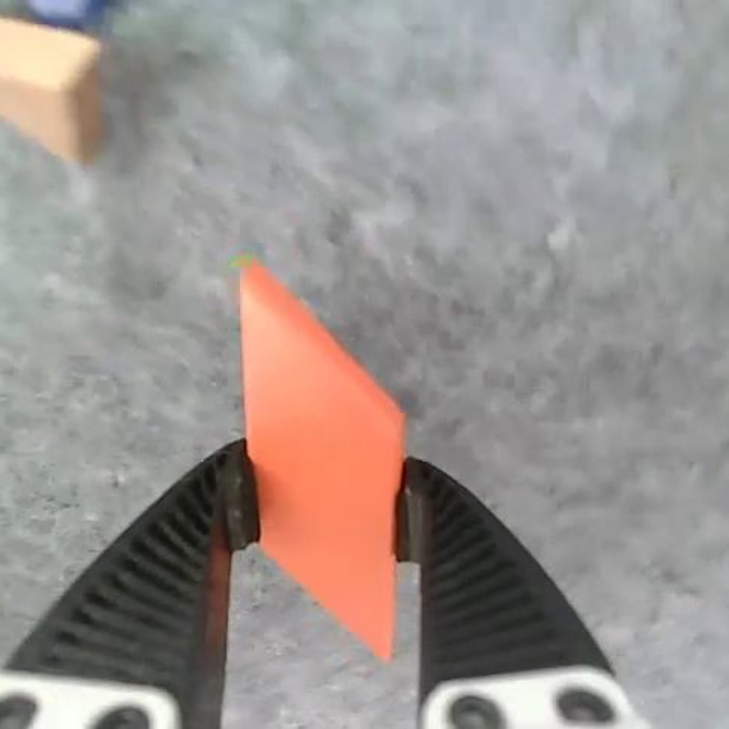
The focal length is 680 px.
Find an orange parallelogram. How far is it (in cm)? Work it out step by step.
Position in the image: (316, 447)
Opposite edges: (251, 463), (404, 455)
Apparent size = √((404 - 251)² + (463 - 455)²) = 153 px
Physical size ≈ 2.8 cm
Distance from the camera = focal length · physical size / apparent size = 680 · 2.8 / 153 = 12.4 cm
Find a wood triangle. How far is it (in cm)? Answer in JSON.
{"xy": [8, 69], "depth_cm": 9.4}
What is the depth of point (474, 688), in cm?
7.7
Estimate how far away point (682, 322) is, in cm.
13.7
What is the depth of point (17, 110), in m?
0.105
